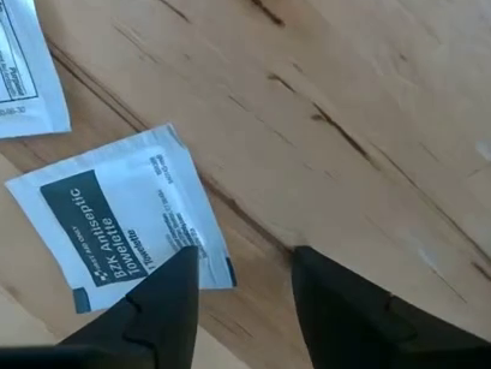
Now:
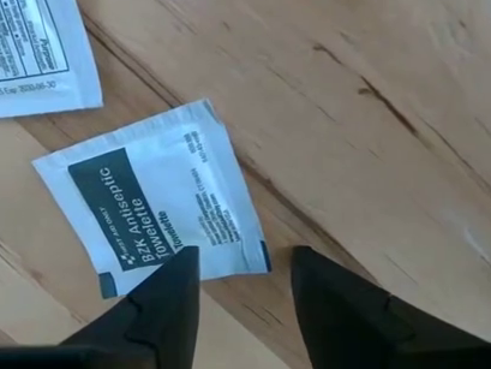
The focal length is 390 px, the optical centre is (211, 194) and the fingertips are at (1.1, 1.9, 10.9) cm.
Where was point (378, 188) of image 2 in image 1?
[334, 207]
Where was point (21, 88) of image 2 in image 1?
out of view
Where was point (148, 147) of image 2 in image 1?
[116, 169]
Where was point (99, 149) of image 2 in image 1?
[69, 171]
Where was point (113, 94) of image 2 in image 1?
[80, 118]
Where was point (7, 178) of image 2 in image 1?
out of view
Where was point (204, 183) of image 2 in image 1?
[170, 203]
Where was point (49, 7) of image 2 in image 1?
[17, 37]
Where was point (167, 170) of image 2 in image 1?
[135, 190]
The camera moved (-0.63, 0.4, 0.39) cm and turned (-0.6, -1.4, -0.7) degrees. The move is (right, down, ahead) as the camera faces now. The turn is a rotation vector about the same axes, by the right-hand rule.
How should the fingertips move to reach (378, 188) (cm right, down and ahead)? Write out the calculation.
Same point in image 1: (334, 207)
Lens distortion: small
With the camera's turn undone = (334, 207) rotated by (0.6, 1.4, 0.7) degrees = (344, 205)
Parallax in x = 344 − 378 = -34 px
Pixels from centre = 344 − 211 = 133 px
Depth = (focal length × move right − pixels from centre × move ahead) / parallax = (390 × (-0.63) − 133 × 0.39) / (-34) = (-245.7 − 51.87) / (-34) = -297.57 / (-34) = 8.8 cm
Right of the camera = (x − centre x) × depth / focal length = (378 − 211) × 8.8 / 390 = 3.8 cm
Down from the camera = (y − centre y) × depth / focal length = (188 − 194) × 8.8 / 390 = -0.1 cm
Offset = (right, down, depth) − fingertips = (3.8, -0.1, 8.8) − (1.1, 1.9, 10.9) = (2.7, -2.0, -2.1) cm
Between the fingers? no
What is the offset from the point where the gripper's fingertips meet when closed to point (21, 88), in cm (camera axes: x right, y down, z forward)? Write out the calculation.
Same point in image 1: out of view, so can't triangulate
Depth ≈ 10.3 cm
Right of the camera = (x − centre x) × depth / focal length = (21 − 211) × 10.3 / 390 = -5.0 cm
Down from the camera = (y − centre y) × depth / focal length = (88 − 194) × 10.3 / 390 = -2.8 cm
Offset = (right, down, depth) − fingertips = (-5.0, -2.8, 10.3) − (1.1, 1.9, 10.9) = (-6.1, -4.7, -0.6) cm
Between the fingers? no
